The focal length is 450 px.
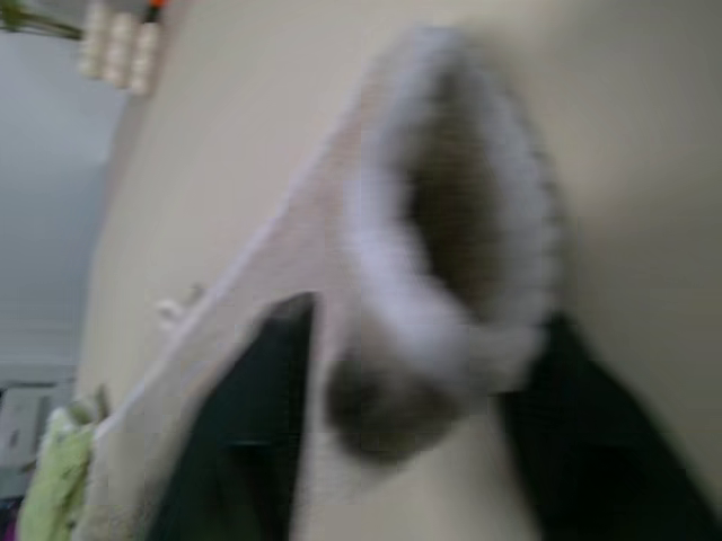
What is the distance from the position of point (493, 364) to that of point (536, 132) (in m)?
0.046

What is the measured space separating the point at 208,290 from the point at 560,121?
201 mm

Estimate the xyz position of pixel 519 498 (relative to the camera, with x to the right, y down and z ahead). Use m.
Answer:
(0.025, 0.035, 0.068)

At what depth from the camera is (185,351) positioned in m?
0.245

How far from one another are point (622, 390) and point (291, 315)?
0.055 m

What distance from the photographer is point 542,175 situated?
0.272ft

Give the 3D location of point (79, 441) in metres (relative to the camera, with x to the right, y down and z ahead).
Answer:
(-0.261, 0.163, 0.418)

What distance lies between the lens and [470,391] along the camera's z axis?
0.066 m

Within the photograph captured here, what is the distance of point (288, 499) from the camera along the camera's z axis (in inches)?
2.75

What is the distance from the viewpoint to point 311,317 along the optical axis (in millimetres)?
84

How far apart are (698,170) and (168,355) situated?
27.6 centimetres

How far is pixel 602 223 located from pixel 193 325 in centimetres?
21.7

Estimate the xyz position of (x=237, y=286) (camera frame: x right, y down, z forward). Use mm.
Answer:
(-53, 8, 202)

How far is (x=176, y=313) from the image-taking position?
0.951 feet

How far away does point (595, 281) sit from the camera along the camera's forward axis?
74 millimetres

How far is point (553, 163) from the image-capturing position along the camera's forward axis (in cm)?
8.1

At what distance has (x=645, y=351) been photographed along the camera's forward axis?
0.069 metres
